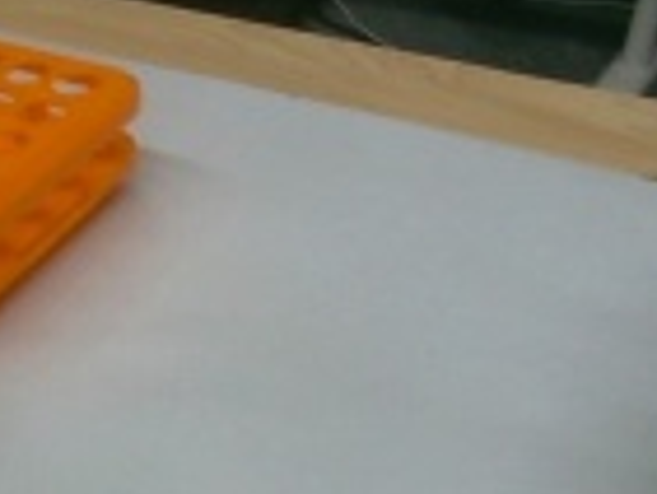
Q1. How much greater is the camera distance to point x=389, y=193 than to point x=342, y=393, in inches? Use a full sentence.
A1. The distance from the camera to point x=389, y=193 minus the distance to point x=342, y=393 comes out to 3.4 inches.

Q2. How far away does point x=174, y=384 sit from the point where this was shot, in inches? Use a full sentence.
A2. From where the picture was taken, point x=174, y=384 is about 12.2 inches away.

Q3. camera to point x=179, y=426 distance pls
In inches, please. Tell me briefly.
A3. The picture puts point x=179, y=426 at a depth of 11.6 inches.

